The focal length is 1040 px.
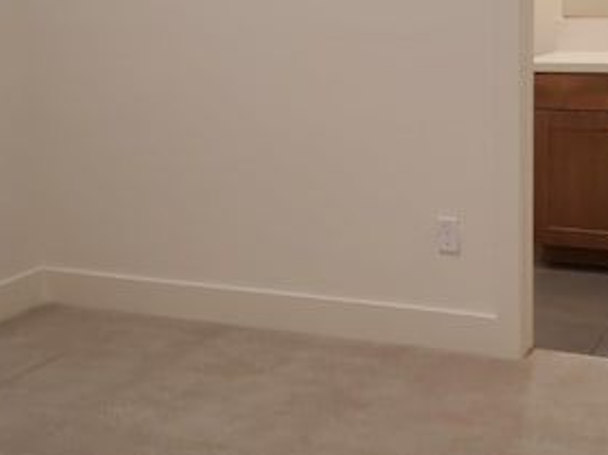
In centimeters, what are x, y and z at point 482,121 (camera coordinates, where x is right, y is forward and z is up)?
(54, 313, 32)

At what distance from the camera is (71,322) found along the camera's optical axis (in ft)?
12.5

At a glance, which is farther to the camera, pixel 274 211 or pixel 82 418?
pixel 274 211

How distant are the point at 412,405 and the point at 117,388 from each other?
0.88 metres

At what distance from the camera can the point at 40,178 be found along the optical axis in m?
3.98

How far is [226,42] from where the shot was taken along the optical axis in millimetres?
3515

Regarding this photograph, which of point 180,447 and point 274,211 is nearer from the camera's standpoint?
point 180,447

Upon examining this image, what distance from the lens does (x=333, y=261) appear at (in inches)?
137

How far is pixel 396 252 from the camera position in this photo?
133 inches

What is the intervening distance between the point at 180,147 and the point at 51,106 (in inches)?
21.8

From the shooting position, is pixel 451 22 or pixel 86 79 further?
pixel 86 79

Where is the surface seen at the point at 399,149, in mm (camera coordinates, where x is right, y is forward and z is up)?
(302, 3299, 246)

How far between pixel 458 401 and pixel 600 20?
224 cm

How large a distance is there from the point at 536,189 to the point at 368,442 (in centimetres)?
186

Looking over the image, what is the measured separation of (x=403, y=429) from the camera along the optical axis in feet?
9.07

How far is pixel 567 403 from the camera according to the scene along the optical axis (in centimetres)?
287

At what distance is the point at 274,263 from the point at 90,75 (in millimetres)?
954

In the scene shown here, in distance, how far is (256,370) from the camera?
3.25 m

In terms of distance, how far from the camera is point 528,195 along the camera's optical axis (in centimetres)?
315

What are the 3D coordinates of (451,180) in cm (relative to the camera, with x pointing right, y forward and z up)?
(46, 323, 15)

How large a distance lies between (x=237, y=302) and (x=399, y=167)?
0.79m
